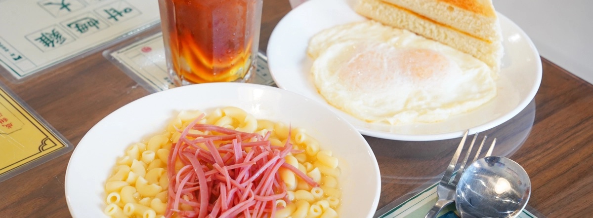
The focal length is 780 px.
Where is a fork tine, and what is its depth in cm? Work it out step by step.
Location: (453, 161)
Endpoints: (443, 183), (468, 129)
Apparent size = √((468 - 443)² + (183 - 129)²) = 60 px
Real size ≈ 3.7 cm
Distance from the camera = focal length × real size / apparent size = 780 × 3.7 / 60 = 48.1 cm
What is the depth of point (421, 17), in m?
0.615
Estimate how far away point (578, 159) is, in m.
0.525
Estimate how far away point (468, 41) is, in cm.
59.7
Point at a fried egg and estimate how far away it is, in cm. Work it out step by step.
Location: (396, 74)
Endpoints: (309, 54), (495, 93)
Apparent size = √((495 - 309)² + (93 - 54)²) = 190 px
Real size ≈ 13.8 cm
Distance from the camera = focal length × real size / apparent size = 780 × 13.8 / 190 = 56.7 cm
